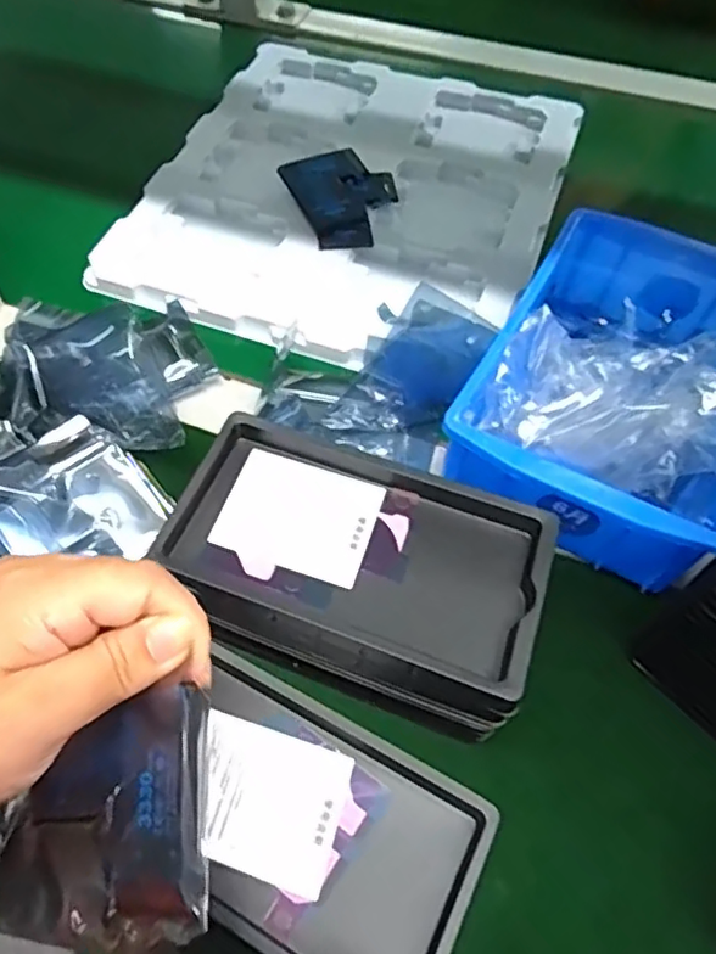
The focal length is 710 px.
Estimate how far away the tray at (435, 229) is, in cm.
51.4
